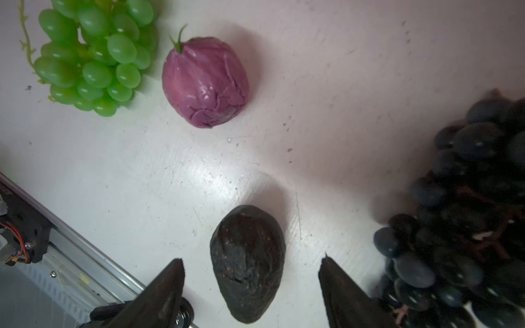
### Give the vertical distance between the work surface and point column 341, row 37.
Its height is 0.0 inches.

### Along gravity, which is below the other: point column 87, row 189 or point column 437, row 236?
It's point column 87, row 189.

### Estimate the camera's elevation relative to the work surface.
It's 6.3 inches up.

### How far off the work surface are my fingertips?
The drop is 3.1 inches.

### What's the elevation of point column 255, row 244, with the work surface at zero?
Its height is 1.8 inches.

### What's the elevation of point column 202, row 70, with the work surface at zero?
Its height is 2.0 inches.

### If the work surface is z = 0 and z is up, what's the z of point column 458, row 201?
It's 1.3 inches up.

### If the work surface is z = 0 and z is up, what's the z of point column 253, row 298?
It's 1.9 inches up.

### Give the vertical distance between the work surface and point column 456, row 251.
Its height is 1.9 inches.

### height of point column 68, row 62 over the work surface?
It's 1.8 inches up.

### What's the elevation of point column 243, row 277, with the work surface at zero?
It's 2.0 inches up.

